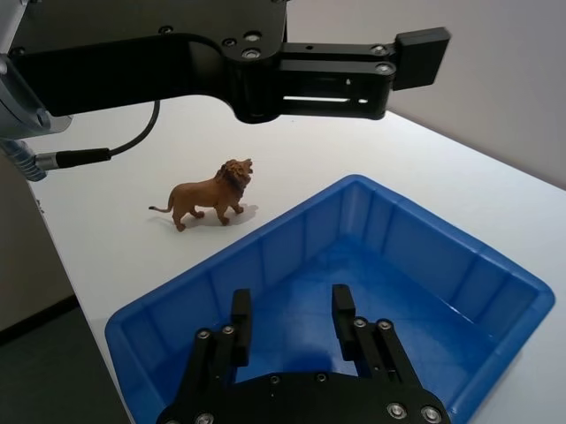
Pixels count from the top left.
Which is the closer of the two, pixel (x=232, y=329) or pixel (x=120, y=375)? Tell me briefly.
Going with pixel (x=232, y=329).
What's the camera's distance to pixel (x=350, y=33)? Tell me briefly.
Somewhere near 57.3 cm.
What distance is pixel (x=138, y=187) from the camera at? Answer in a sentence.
It's about 43.9 cm away.
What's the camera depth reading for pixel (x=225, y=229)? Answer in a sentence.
Pixel (x=225, y=229) sits about 38.4 cm away.
